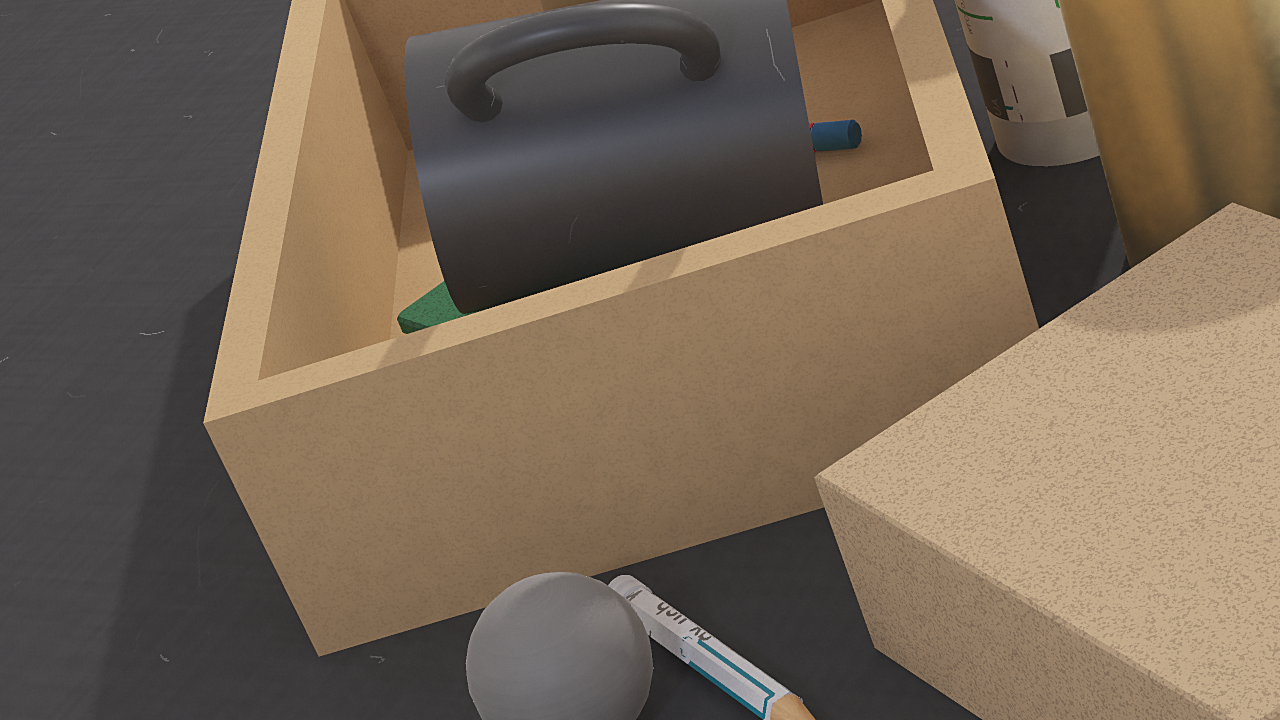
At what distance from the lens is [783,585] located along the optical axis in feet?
2.068

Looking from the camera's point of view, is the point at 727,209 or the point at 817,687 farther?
the point at 727,209

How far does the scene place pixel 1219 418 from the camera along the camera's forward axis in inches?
21.29

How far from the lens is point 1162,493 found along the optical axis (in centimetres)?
52.6

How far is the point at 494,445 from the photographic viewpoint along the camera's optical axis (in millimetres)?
640

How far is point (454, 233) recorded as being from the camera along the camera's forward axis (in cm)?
66.7

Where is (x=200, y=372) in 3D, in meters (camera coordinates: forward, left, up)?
(0.829, 0.140, -0.004)

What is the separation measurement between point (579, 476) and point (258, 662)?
0.103 m

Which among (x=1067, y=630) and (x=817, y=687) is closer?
(x=1067, y=630)

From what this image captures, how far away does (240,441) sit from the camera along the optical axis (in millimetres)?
637

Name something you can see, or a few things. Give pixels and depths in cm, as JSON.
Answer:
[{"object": "ball", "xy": [559, 652], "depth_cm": 57.4}]

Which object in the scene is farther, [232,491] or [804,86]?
[804,86]

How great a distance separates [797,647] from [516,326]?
102 millimetres

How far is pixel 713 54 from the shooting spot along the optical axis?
64.8cm

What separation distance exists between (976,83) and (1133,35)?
0.188 m

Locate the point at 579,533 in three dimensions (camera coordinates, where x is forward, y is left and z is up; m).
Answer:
(0.654, 0.015, -0.044)

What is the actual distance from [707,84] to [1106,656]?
220 millimetres

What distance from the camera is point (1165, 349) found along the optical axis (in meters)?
0.569
